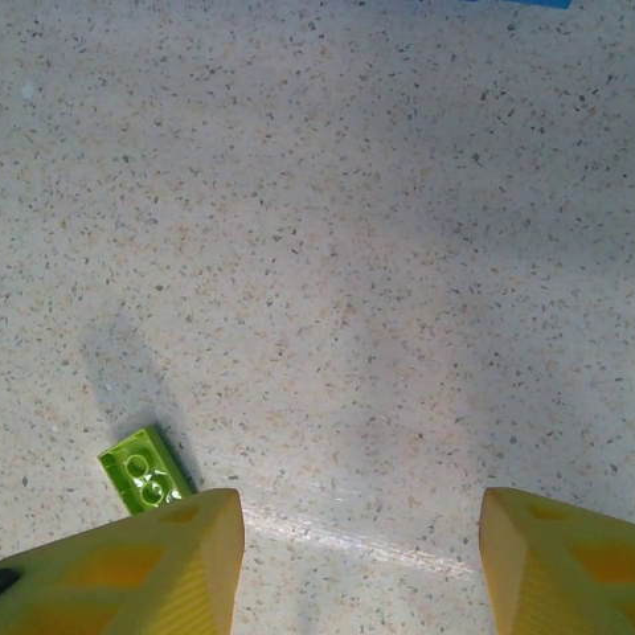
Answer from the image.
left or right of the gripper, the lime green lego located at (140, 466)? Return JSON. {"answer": "left"}
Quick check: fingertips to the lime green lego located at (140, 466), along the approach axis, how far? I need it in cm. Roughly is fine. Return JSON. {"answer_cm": 15}
